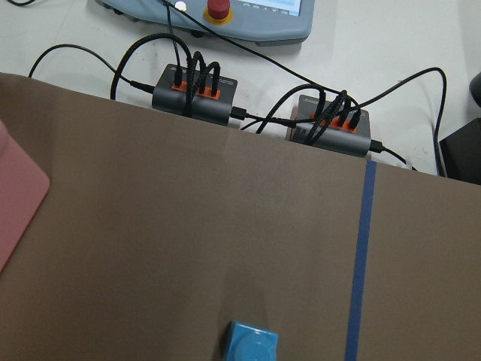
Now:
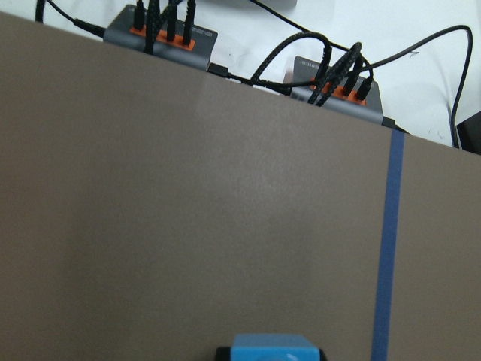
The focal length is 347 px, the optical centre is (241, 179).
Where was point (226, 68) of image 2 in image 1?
[245, 110]
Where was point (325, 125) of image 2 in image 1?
[315, 160]
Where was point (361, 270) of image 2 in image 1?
[341, 263]
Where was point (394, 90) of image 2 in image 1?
[384, 115]
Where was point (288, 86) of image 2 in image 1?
[293, 122]
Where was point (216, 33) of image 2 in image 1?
[236, 81]
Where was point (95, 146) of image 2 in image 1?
[159, 184]
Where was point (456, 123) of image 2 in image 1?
[438, 140]
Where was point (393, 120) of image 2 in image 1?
[381, 143]
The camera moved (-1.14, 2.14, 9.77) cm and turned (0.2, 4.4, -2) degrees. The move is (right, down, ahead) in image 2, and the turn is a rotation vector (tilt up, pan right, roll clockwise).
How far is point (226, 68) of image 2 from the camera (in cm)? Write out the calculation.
Same point in image 1: (245, 110)
Lens distortion: small
Without the rotation = (245, 110) rotated by (-0.2, -4.4, 2) degrees = (221, 111)
Disparity in y = 111 - 68 = 43 px
Pixels from centre = 111 - 179 = -68 px
Depth = (focal length * move down - pixels from centre * move ahead) / disparity = (347 * 2.14 - (-68) * 9.77) / 43 = (742.58 - (-664.36)) / 43 = 1406.94 / 43 = 32.7 cm
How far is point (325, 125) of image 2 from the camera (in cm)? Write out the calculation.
Same point in image 1: (315, 160)
Lens distortion: small
Without the rotation = (315, 160) rotated by (-0.2, -4.4, 2) degrees = (288, 164)
Disparity in y = 164 - 125 = 39 px
Pixels from centre = 164 - 179 = -15 px
Depth = (focal length * move down - pixels from centre * move ahead) / disparity = (347 * 2.14 - (-15) * 9.77) / 39 = (742.58 - (-146.55)) / 39 = 889.13 / 39 = 22.8 cm
